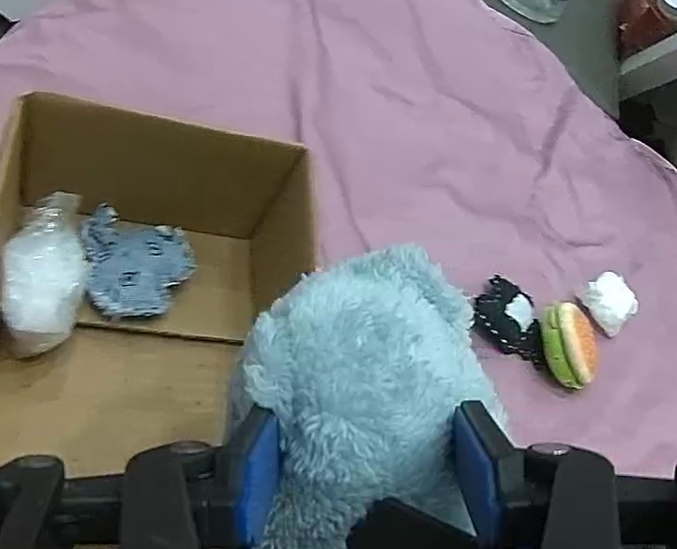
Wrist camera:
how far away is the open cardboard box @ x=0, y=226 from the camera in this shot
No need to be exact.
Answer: 290mm
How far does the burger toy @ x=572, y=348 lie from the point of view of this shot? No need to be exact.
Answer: 456mm
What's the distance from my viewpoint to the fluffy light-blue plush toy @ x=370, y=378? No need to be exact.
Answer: 146mm
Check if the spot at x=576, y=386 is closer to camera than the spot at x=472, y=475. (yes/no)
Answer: no
